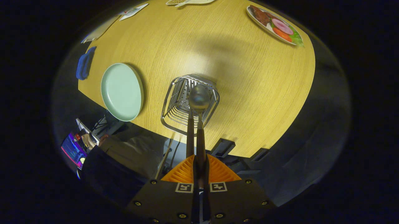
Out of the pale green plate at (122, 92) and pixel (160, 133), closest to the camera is the pale green plate at (122, 92).
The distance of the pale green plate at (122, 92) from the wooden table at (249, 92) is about 38.8 cm.
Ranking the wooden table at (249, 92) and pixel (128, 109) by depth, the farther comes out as pixel (128, 109).
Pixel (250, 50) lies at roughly 17.7 cm from the camera.
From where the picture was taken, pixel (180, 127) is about 31.2 cm away.
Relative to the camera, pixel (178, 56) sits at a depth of 20.3 cm.
